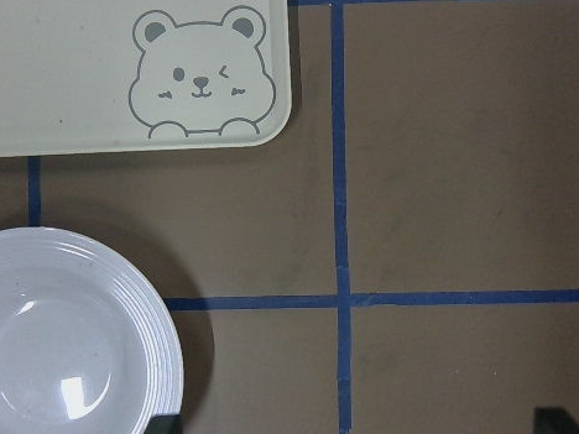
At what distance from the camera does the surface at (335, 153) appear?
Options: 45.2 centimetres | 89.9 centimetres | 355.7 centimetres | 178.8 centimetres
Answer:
45.2 centimetres
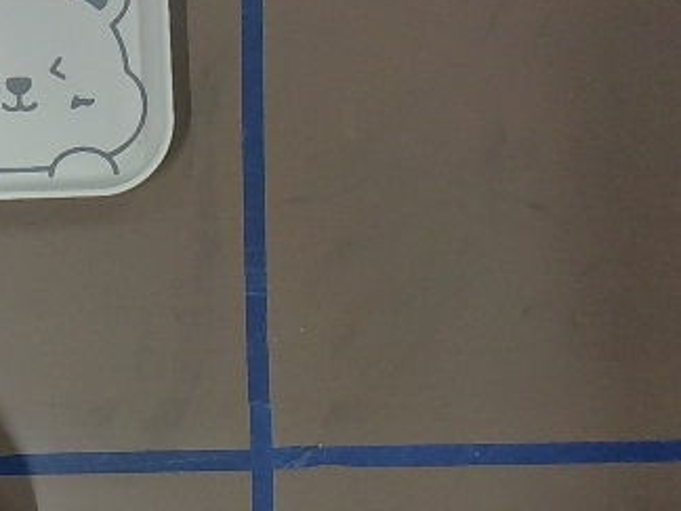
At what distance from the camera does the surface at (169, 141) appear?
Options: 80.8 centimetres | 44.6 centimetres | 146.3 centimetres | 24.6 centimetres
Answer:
44.6 centimetres
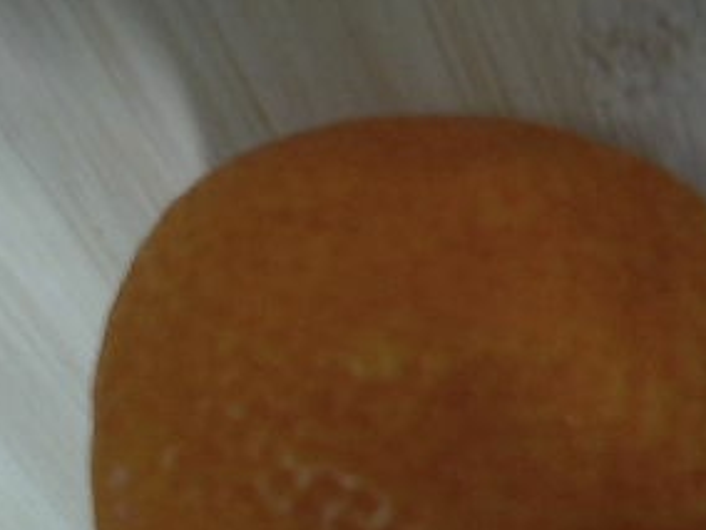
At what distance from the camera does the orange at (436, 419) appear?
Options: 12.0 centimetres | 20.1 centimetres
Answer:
12.0 centimetres
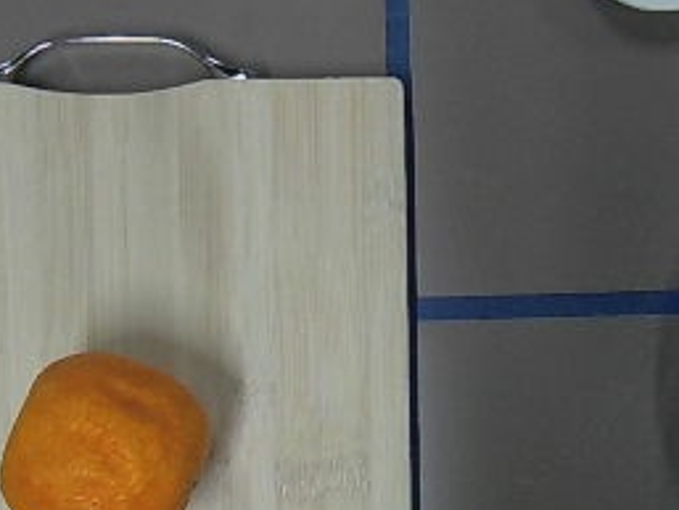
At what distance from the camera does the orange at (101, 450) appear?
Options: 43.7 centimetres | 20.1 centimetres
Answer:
43.7 centimetres
